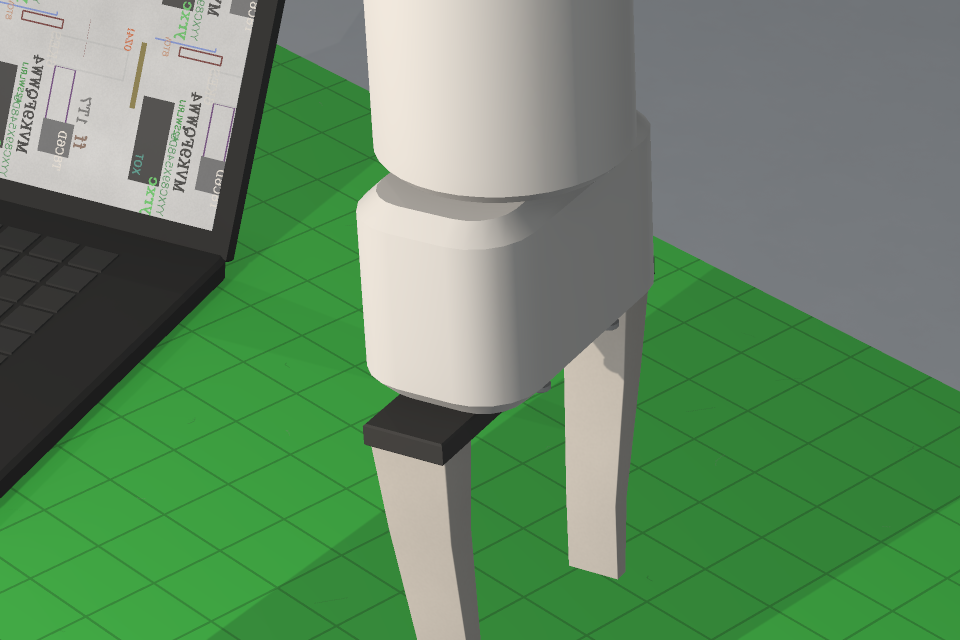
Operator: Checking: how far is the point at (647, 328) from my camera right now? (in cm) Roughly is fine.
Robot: Around 150 centimeters.
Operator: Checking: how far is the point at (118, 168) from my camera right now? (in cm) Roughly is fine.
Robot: Around 153 centimeters.
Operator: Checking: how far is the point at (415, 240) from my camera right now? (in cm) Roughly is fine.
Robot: Around 81 centimeters.
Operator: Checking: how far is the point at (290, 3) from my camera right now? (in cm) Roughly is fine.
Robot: Around 332 centimeters.
